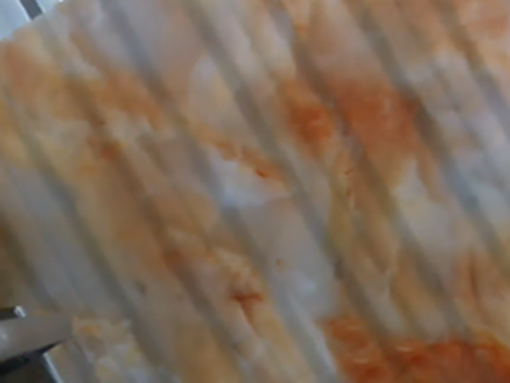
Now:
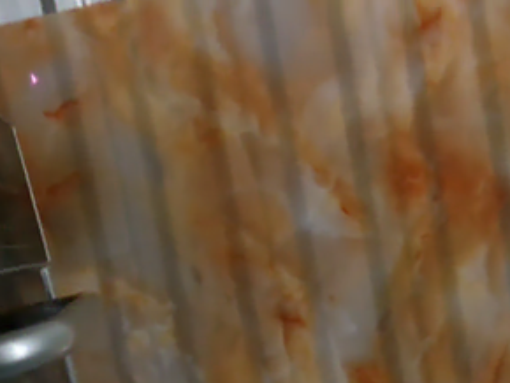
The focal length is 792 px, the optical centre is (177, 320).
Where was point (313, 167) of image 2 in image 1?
[216, 145]
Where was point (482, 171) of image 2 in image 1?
[382, 90]
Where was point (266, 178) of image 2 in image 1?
[174, 170]
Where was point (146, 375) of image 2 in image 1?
out of view
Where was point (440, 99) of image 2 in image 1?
[315, 38]
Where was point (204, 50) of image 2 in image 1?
[74, 72]
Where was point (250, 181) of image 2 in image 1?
[161, 179]
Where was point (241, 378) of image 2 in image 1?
[220, 371]
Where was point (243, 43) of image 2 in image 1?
[108, 52]
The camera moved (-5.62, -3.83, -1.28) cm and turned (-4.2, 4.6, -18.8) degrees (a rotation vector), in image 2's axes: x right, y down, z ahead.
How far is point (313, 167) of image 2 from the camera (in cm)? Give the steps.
Same point in image 1: (216, 145)
Lens distortion: small
Without the rotation = (216, 145) rotated by (4.2, -4.6, 18.8) degrees = (218, 97)
Shift in x = 218 - 313 = -95 px
Pixels from centre = 218 - 177 = 41 px
Depth = (focal length * move right - pixels from centre * move ahead) / shift = (792 * (-5.62) - 41 * (-1.28)) / (-95) = (-4451.04 - (-52.48)) / (-95) = -4398.56 / (-95) = 46.3 cm
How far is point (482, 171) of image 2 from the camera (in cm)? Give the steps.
Same point in image 1: (382, 90)
Lens distortion: small
Without the rotation = (382, 90) rotated by (4.2, -4.6, 18.8) degrees = (392, 101)
Shift in x = 392 - 482 = -90 px
Pixels from centre = 392 - 177 = 215 px
Depth = (focal length * move right - pixels from centre * move ahead) / shift = (792 * (-5.62) - 215 * (-1.28)) / (-90) = (-4451.04 - (-275.2)) / (-90) = -4175.84 / (-90) = 46.4 cm
